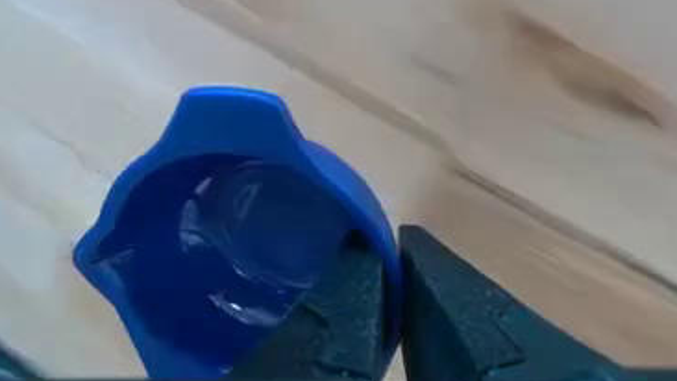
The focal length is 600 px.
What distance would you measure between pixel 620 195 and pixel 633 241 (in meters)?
0.015

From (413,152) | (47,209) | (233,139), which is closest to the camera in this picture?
(233,139)

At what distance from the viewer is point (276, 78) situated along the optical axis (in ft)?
0.660

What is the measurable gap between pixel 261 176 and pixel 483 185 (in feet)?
0.307

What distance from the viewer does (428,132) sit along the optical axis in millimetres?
190

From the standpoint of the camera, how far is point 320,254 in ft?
0.396

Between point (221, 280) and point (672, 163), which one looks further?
point (672, 163)

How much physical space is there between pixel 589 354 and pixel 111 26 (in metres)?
0.203

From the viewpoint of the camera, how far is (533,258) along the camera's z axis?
0.194 meters

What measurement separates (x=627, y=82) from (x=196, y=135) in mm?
121

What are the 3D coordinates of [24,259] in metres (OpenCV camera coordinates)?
(-0.149, 0.033, 0.285)

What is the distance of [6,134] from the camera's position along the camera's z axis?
0.257 metres

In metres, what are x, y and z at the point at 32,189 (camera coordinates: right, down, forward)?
(-0.136, -0.001, 0.264)

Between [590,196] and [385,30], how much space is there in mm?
80

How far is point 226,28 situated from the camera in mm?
200

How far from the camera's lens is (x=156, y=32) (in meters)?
0.211

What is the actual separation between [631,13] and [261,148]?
0.113 metres

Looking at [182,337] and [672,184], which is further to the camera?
[672,184]

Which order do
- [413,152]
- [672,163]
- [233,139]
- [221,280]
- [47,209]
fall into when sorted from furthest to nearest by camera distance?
[47,209], [413,152], [672,163], [221,280], [233,139]

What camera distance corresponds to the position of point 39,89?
24.1 centimetres

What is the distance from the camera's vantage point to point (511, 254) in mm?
197

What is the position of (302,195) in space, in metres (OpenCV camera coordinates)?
(-0.007, 0.001, 0.118)

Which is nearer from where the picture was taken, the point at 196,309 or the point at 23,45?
the point at 196,309
